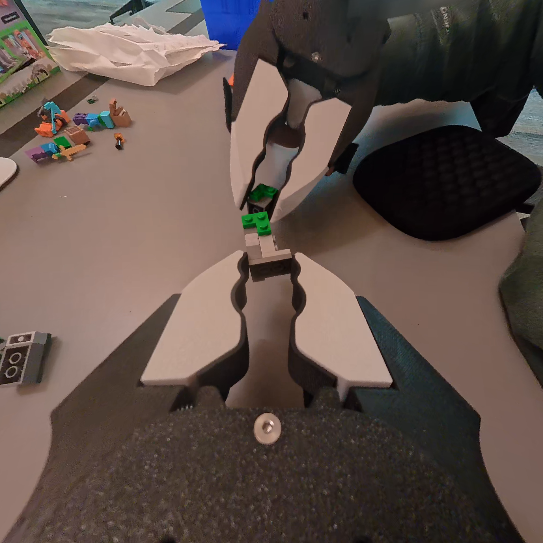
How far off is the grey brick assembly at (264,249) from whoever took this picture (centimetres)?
12.9

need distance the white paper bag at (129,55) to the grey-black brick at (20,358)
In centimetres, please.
45.4

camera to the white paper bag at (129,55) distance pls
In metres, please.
0.359

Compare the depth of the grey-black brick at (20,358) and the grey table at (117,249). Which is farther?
grey table

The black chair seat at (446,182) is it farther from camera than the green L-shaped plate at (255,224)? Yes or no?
yes

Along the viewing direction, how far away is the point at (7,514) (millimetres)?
119

